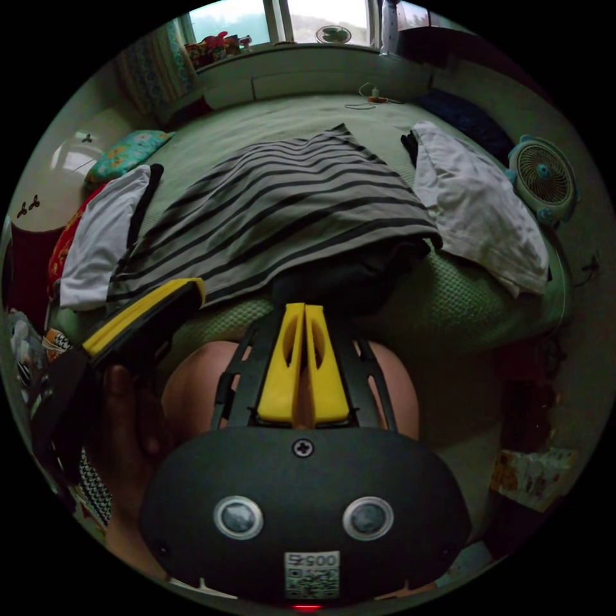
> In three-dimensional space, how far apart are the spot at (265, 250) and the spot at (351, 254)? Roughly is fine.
12cm or so.
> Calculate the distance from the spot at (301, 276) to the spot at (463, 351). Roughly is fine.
Around 28cm, point to point.
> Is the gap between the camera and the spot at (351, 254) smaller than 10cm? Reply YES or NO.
NO
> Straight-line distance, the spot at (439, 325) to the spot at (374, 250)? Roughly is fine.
Close to 15cm.
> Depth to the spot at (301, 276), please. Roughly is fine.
Maybe 20cm.
